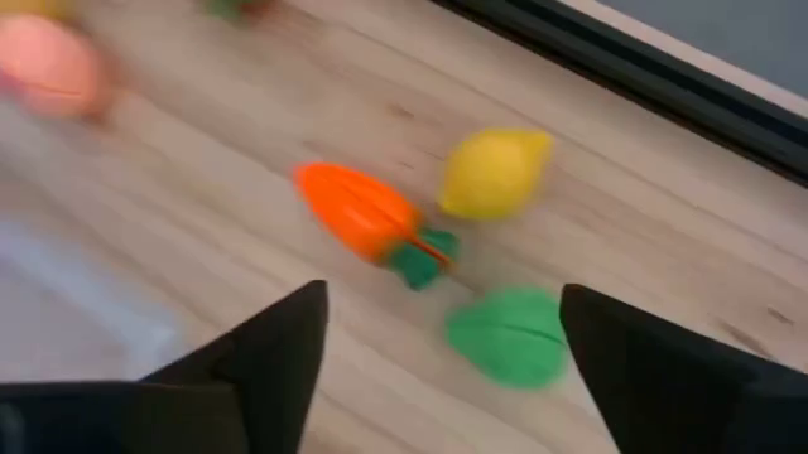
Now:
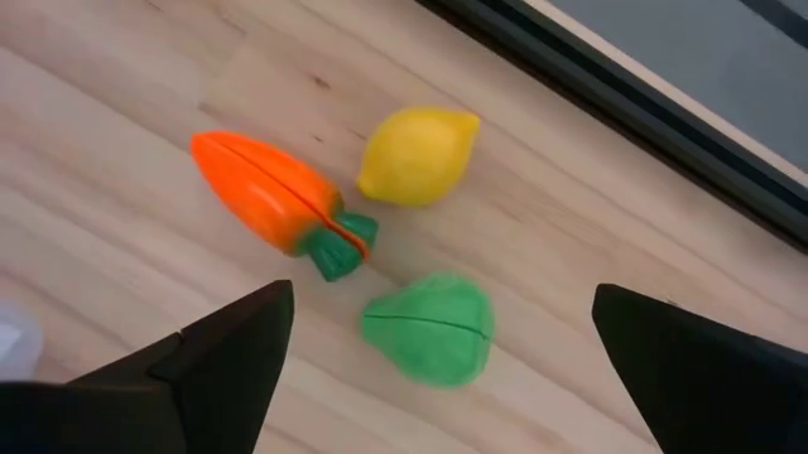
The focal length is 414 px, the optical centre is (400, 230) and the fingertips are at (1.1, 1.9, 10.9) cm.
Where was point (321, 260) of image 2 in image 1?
[406, 272]
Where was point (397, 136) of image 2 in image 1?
[467, 159]
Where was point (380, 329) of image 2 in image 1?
[463, 336]
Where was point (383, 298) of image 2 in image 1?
[463, 306]
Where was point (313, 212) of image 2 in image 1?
[399, 230]
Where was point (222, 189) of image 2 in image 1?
[323, 213]
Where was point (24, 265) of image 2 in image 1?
[176, 280]
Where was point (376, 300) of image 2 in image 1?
[457, 308]
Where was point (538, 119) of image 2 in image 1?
[609, 128]
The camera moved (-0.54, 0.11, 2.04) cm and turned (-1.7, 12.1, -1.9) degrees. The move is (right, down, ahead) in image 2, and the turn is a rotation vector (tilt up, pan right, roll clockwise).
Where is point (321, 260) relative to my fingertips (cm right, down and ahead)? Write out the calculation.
Match in image 1: (406, 272)
Lens distortion: small
With the camera's turn undone = (406, 272) rotated by (1.7, -12.1, 1.9) degrees = (316, 259)
Disparity in x = 316 − 321 = -5 px, too small to triangulate
Depth ≈ 18.3 cm
Right of the camera = (x − centre x) × depth ÷ focal length = (321 − 400) × 18.3 ÷ 414 = -3.5 cm
Down from the camera = (y − centre y) × depth ÷ focal length = (260 − 230) × 18.3 ÷ 414 = 1.3 cm
From the fingertips = (right, down, depth) − fingertips = (-3.5, 1.3, 18.3) − (1.1, 1.9, 10.9) = (-4.6, -0.6, 7.4) cm
Would closing now pinch that exact spot? no
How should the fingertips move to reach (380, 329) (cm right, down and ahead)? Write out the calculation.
Match in image 1: (463, 336)
Lens distortion: small
With the camera's turn undone = (463, 336) rotated by (1.7, -12.1, 1.9) degrees = (372, 323)
Disparity in x = 372 − 380 = -8 px, too small to triangulate
Depth ≈ 18.2 cm
Right of the camera = (x − centre x) × depth ÷ focal length = (380 − 400) × 18.2 ÷ 414 = -0.9 cm
Down from the camera = (y − centre y) × depth ÷ focal length = (329 − 230) × 18.2 ÷ 414 = 4.4 cm
From the fingertips = (right, down, depth) − fingertips = (-0.9, 4.4, 18.2) − (1.1, 1.9, 10.9) = (-2.0, 2.5, 7.3) cm
Would closing now pinch that exact spot? no
